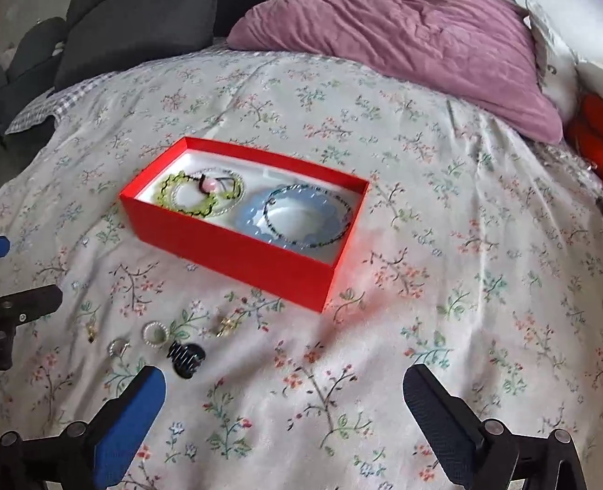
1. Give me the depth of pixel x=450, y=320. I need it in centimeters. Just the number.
19.8
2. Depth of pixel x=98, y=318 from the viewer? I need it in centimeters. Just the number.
18.2
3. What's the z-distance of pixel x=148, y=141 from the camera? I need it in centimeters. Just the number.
33.3
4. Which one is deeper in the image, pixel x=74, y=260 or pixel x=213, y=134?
pixel x=213, y=134
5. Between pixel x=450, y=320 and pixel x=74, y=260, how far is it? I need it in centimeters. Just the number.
33.6
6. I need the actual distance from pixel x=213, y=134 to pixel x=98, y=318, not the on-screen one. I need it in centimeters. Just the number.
25.7
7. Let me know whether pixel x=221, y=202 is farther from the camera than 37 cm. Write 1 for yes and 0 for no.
0
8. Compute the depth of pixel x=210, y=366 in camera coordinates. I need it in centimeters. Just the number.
17.1
